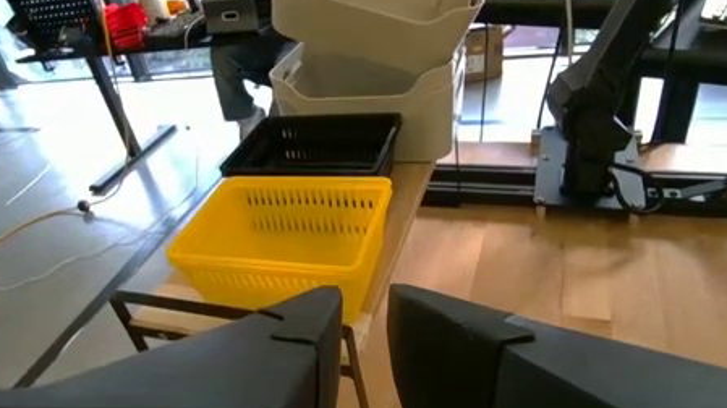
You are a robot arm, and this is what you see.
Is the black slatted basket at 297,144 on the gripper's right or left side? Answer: My answer: left.
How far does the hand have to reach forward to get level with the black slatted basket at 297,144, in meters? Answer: 0.442 m or so.
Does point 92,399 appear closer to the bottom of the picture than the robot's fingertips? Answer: Yes.
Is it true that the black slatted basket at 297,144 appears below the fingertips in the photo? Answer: No.
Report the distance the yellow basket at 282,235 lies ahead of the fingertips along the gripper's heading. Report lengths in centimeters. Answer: Looks like 33.8 cm.
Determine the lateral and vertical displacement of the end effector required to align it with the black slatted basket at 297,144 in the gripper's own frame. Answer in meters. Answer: It's 0.033 m to the left and 0.057 m down in the gripper's frame.
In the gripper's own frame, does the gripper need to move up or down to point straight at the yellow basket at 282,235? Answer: In the end effector's frame, pointing straight at the yellow basket at 282,235 requires the gripper to move down.
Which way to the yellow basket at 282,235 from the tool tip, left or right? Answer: Left, I think.
